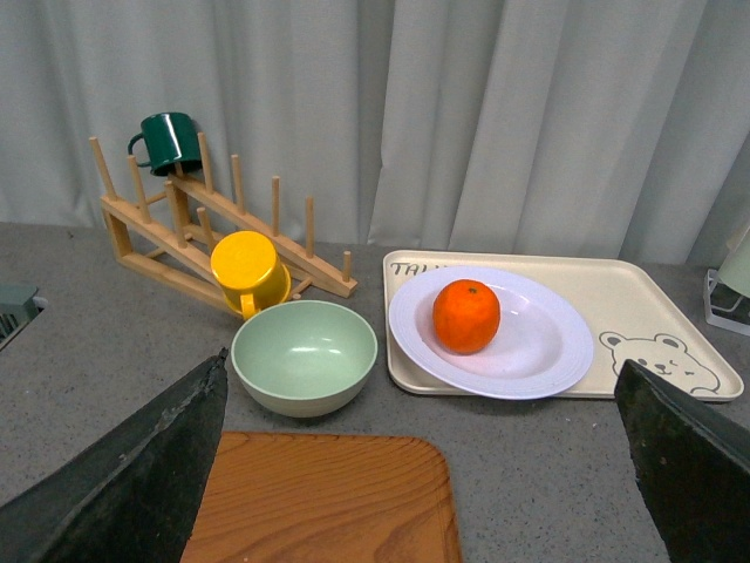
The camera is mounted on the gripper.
Q: State the gripper-frame displacement from the fingertips to the wooden board located at (290,497).
A: 75 mm left, 254 mm down, 153 mm forward
Q: What's the left-right separation from the fingertips to the orange located at (464,307)?
A: 84 mm right
Q: Range to the orange located at (464,307)?
A: 489 mm
